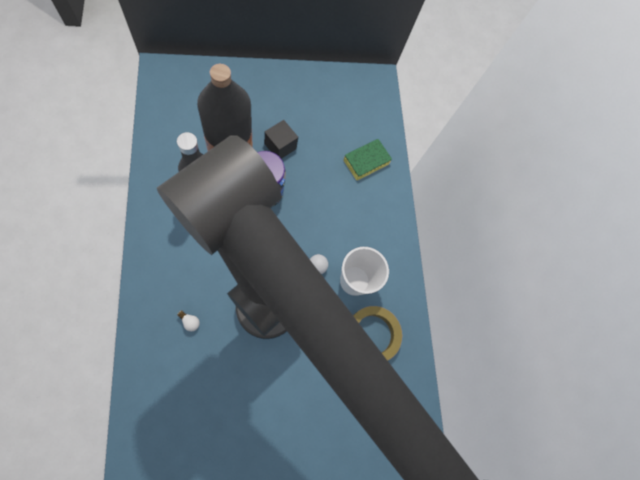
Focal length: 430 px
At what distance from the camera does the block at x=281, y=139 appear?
Roughly 91.3 centimeters

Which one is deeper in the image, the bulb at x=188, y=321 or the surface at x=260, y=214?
The bulb at x=188, y=321

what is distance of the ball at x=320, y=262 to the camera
Roughly 85.6 centimeters

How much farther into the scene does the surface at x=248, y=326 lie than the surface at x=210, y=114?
Roughly 11.5 centimeters

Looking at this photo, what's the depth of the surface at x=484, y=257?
Roughly 115.6 centimeters

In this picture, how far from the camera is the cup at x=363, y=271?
Roughly 90.0 centimeters

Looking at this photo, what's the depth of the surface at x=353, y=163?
Roughly 94.9 centimeters

